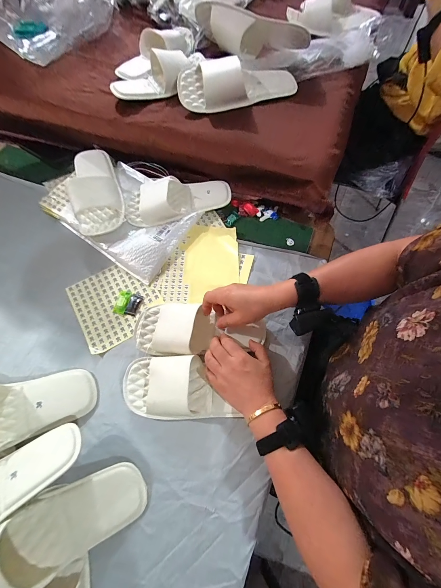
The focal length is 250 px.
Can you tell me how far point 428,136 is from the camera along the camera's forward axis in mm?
738

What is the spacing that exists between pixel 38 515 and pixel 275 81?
918 mm

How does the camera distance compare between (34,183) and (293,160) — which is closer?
(293,160)

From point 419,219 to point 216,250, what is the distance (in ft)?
5.031

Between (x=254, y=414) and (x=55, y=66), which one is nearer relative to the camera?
(x=254, y=414)

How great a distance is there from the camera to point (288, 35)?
60.9 centimetres

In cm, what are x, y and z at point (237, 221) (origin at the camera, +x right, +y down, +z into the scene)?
(4.7, -15.8, 57.3)

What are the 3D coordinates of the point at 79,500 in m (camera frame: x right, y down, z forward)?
(-0.191, 0.291, 0.340)

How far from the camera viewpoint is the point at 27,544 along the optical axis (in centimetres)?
31.5

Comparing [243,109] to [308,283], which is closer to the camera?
[308,283]

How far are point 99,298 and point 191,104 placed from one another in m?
0.467

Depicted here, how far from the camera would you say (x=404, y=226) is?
56.42 inches

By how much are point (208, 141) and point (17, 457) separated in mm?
651

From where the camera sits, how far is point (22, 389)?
16.67 inches

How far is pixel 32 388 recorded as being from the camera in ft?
1.386

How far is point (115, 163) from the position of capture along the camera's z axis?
0.663 m

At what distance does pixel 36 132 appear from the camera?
705 mm

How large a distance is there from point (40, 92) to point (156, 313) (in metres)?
0.631

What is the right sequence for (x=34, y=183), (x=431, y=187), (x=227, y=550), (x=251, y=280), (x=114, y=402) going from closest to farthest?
(x=227, y=550) → (x=114, y=402) → (x=251, y=280) → (x=34, y=183) → (x=431, y=187)

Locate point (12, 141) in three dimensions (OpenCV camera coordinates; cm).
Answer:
(-54.6, -40.3, 76.9)

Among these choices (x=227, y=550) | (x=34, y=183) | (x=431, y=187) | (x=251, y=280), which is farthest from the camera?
(x=431, y=187)

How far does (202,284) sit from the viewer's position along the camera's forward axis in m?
0.517

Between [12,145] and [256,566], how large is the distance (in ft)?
5.600
